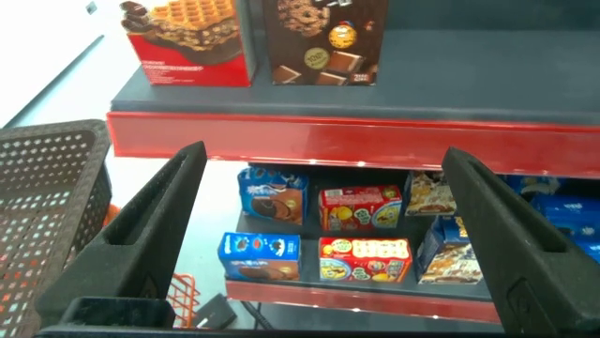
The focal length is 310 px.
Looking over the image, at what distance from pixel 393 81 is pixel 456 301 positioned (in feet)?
1.48

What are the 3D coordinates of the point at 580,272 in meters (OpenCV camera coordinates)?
(0.067, 0.024, 0.072)

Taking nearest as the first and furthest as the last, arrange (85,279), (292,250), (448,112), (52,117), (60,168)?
(85,279), (448,112), (60,168), (292,250), (52,117)

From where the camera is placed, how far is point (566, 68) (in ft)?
0.88

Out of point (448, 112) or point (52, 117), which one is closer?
point (448, 112)

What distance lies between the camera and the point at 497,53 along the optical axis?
0.937 feet

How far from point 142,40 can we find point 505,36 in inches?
13.45

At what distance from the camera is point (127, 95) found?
0.27m

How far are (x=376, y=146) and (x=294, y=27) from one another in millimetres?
112

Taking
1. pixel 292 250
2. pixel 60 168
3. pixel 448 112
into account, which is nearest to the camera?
pixel 448 112

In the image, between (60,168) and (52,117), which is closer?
(60,168)

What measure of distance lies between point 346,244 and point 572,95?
1.188 ft

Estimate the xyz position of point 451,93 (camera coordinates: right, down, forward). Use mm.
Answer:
(123, -64, 248)

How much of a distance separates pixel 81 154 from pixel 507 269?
0.42 metres

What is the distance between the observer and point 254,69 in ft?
0.93

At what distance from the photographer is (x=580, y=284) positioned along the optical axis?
2.73 inches

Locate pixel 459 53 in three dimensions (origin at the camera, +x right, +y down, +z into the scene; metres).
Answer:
(0.151, -0.113, 0.288)

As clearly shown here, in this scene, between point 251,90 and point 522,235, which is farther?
point 251,90

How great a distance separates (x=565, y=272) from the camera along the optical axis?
7.2 cm

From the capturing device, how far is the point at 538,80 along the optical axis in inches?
10.08

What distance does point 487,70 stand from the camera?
267 mm

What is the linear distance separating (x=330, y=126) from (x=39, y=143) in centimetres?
33.8

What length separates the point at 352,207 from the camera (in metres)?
0.58
